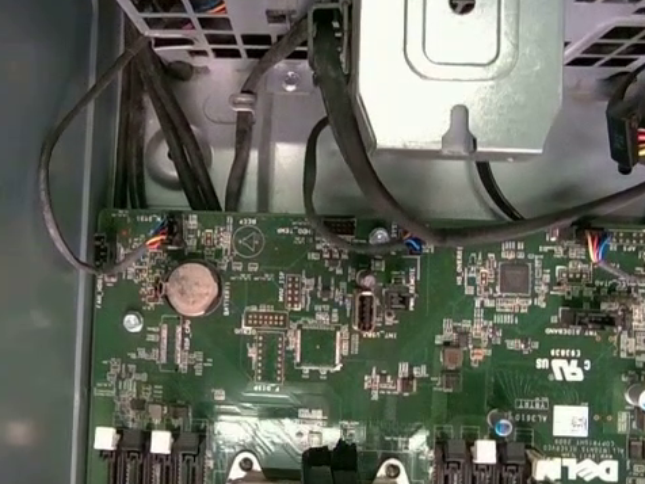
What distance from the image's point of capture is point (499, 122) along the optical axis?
0.13 m

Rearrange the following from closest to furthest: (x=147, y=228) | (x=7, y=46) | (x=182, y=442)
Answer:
(x=7, y=46) < (x=182, y=442) < (x=147, y=228)

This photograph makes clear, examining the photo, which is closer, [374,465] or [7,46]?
[7,46]

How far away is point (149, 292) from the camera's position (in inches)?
8.08

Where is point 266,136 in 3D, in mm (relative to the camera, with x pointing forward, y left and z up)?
(223, 24, 44)

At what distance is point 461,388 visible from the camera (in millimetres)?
207

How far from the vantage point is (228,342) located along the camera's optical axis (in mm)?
205

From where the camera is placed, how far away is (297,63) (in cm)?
21.7

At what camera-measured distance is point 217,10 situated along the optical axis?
173 mm

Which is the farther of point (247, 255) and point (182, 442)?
point (247, 255)

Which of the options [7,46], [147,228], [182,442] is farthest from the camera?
[147,228]

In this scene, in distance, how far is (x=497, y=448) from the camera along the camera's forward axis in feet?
0.64

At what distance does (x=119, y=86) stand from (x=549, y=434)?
0.22 metres

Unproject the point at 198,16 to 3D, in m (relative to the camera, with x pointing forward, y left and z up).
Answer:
(0.177, 0.042, 0.076)

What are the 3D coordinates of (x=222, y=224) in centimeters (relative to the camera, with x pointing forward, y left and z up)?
(20.7, 3.9, 0.7)

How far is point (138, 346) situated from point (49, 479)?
0.178 feet

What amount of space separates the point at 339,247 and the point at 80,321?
10.2cm

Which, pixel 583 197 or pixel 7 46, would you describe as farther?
pixel 583 197

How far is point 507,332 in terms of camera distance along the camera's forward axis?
20.8cm

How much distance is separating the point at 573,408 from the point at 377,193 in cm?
12.5

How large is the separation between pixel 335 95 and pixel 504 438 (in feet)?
0.46

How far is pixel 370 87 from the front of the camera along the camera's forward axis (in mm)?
127

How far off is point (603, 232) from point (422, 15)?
4.34 inches
